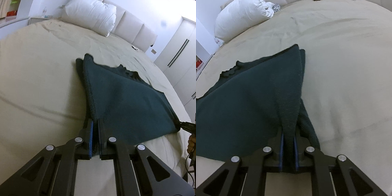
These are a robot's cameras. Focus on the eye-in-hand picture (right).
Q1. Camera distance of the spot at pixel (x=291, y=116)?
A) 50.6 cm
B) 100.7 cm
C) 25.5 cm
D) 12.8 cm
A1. D) 12.8 cm

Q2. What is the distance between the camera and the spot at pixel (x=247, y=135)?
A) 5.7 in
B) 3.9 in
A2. A) 5.7 in

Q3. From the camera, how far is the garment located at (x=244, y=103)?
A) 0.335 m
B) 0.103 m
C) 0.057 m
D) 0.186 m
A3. D) 0.186 m

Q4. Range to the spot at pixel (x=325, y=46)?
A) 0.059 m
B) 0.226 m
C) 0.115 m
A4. B) 0.226 m

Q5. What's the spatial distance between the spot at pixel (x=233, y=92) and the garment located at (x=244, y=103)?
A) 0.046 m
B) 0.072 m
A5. B) 0.072 m

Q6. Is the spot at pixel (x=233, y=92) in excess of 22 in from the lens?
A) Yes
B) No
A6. B) No

